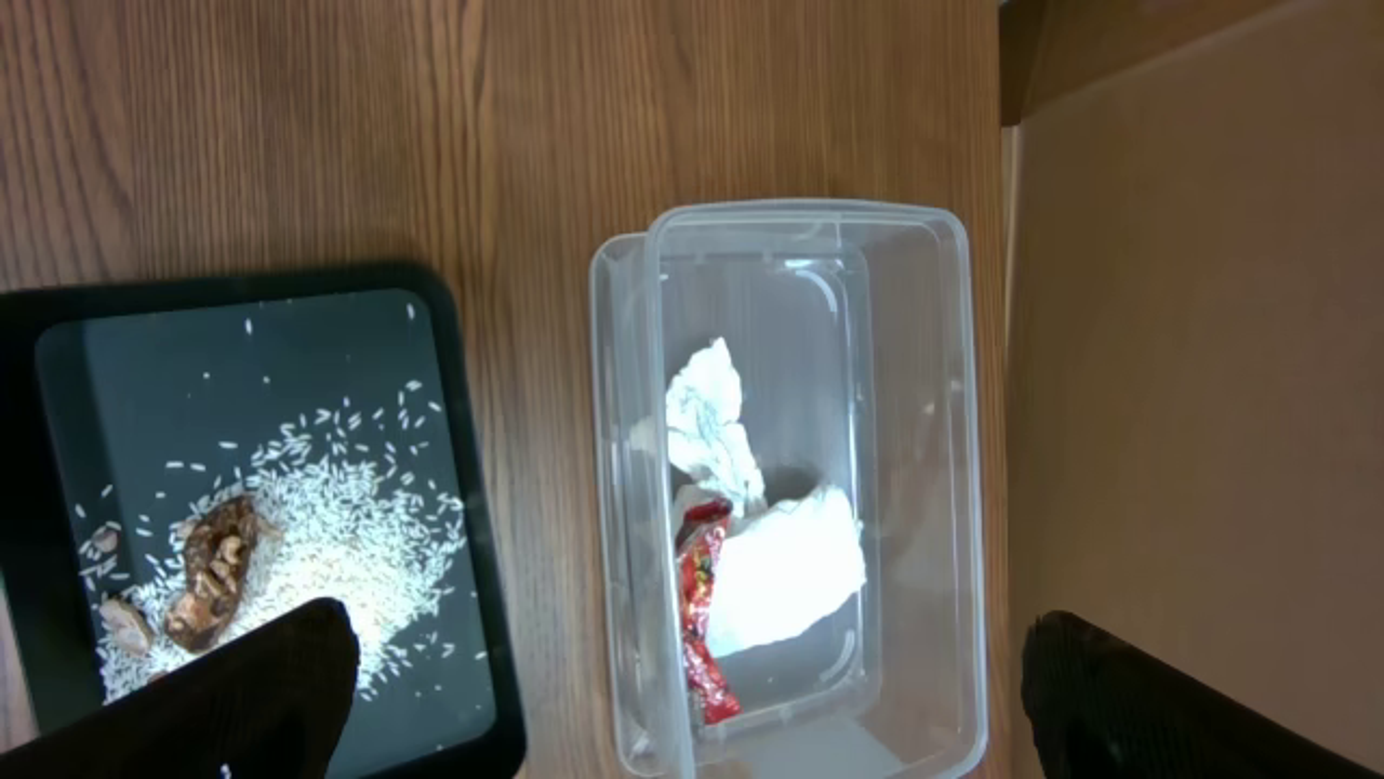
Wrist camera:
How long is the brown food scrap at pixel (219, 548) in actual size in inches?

3 inches

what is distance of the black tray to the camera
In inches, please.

12 inches

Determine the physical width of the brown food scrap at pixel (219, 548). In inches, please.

1 inch

